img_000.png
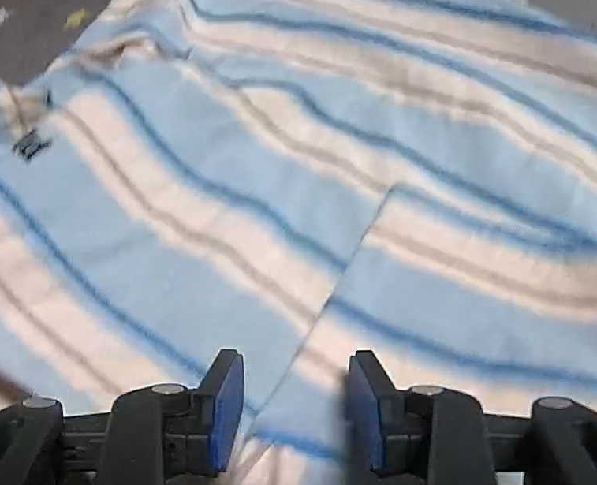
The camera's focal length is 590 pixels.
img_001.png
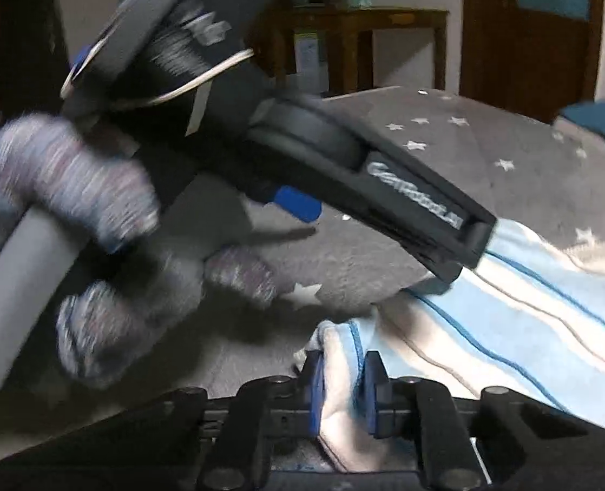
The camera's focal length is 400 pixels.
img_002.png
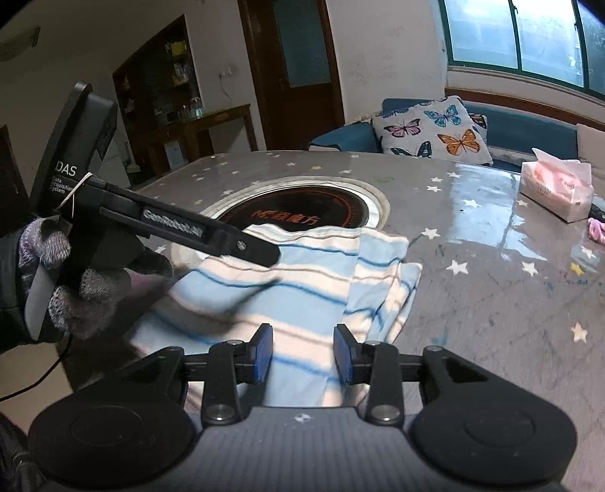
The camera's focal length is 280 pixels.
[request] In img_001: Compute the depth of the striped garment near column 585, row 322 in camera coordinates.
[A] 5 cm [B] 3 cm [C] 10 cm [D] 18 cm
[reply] D
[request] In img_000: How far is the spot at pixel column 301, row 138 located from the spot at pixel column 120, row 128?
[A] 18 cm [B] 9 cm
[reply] B
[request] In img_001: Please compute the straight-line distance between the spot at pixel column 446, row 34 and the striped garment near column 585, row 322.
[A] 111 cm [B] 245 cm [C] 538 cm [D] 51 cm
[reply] B
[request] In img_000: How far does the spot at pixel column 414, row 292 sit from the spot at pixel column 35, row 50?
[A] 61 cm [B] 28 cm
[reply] B
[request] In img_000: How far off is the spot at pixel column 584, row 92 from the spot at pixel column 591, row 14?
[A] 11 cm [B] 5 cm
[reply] A
